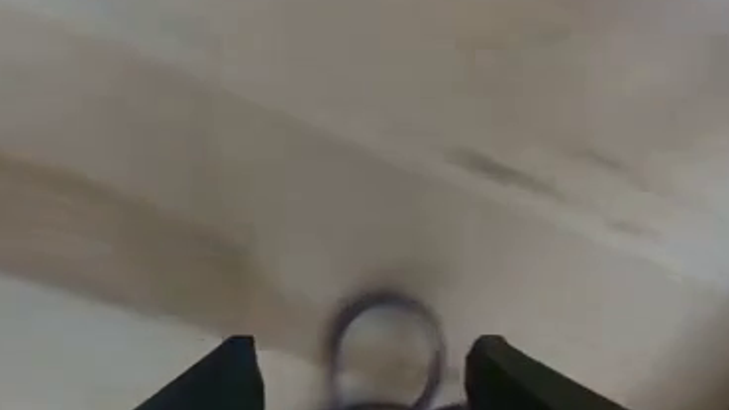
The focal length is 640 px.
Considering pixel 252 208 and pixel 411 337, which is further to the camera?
pixel 411 337

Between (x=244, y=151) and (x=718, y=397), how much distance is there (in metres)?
0.126

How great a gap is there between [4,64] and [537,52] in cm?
8.1

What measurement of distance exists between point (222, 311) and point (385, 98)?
0.052m

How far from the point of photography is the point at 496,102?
109 millimetres

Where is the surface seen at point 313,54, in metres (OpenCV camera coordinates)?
(-0.008, -0.023, 0.100)

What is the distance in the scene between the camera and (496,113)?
110 millimetres

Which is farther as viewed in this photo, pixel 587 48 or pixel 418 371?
pixel 418 371

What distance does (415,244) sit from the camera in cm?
12.1

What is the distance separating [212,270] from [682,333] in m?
0.101

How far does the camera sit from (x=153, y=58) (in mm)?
97

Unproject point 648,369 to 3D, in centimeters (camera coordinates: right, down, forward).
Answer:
(6.3, 3.7, 14.7)

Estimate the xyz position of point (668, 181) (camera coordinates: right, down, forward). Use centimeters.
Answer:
(5.5, -0.4, 12.2)

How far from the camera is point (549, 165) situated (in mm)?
116

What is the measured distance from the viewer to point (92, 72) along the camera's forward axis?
9.6 centimetres

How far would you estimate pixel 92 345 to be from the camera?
0.402 ft

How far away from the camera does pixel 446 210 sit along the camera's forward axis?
118 mm

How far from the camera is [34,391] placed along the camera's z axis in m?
0.127

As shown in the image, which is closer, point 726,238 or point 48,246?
point 48,246

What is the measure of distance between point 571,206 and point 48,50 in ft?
0.301
